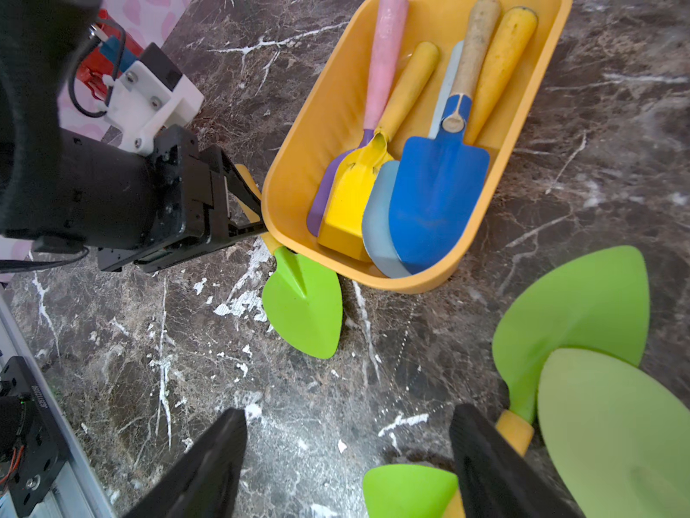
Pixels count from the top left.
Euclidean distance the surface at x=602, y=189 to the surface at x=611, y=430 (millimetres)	143
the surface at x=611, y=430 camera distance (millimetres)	157
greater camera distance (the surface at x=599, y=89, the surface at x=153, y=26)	surface at x=153, y=26
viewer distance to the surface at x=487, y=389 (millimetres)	191
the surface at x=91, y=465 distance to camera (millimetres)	298
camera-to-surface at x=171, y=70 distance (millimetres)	210
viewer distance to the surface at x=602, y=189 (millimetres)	202
